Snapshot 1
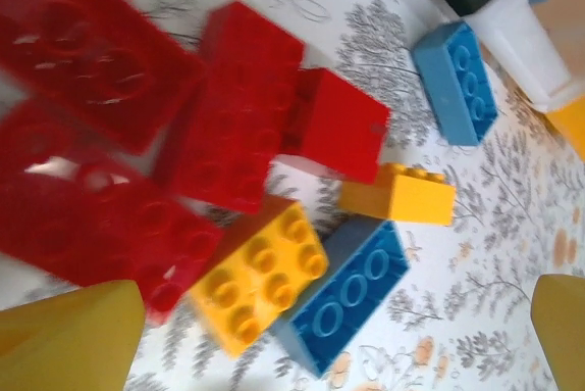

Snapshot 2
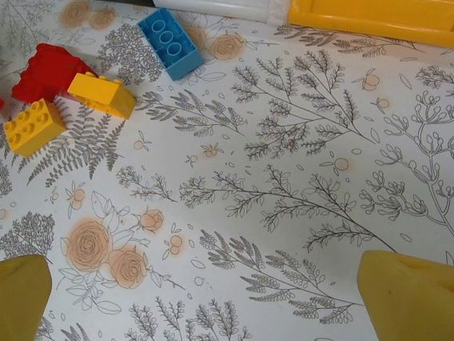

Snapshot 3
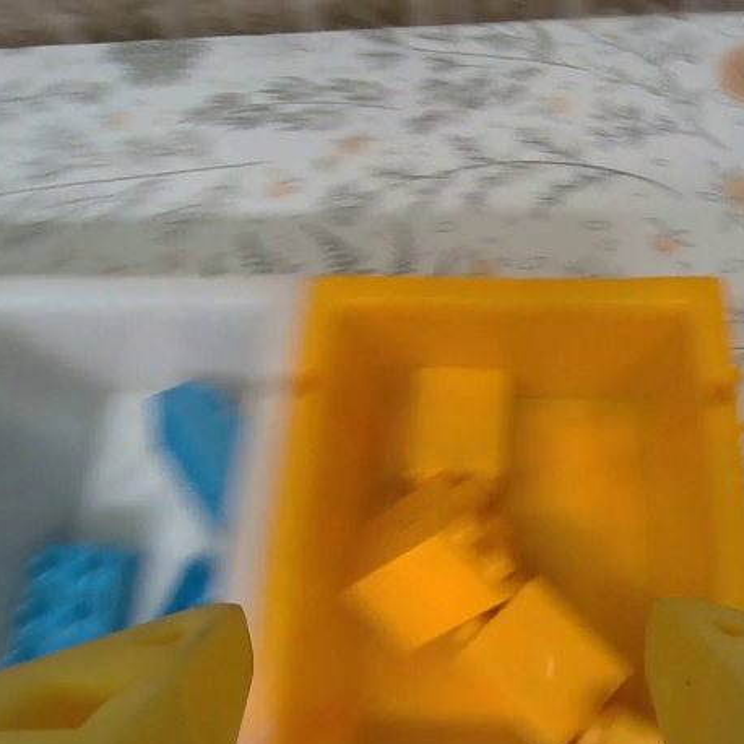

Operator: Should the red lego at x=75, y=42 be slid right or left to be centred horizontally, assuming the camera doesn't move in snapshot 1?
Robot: Right.
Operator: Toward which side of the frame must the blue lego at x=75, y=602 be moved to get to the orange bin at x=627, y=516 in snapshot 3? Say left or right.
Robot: Right.
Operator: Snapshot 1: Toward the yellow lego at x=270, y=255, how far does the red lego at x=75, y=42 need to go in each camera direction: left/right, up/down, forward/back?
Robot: Right by 40 mm, down by 61 mm and forward by 41 mm.
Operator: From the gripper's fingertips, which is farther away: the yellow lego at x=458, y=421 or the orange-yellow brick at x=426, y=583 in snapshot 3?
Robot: The yellow lego.
